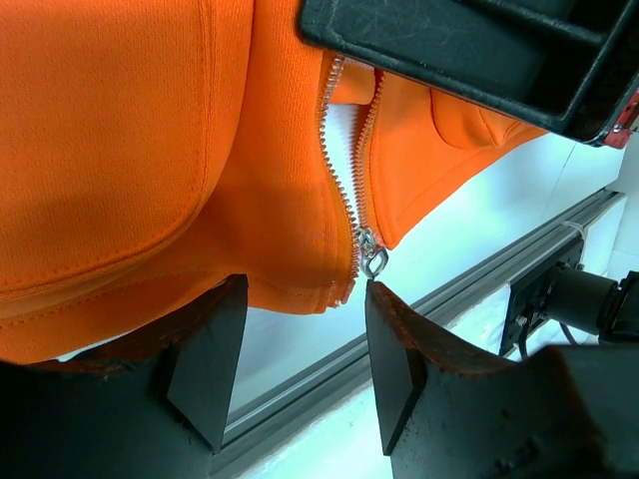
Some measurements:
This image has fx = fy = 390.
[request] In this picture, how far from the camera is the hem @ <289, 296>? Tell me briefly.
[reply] Maybe 0.15 meters.
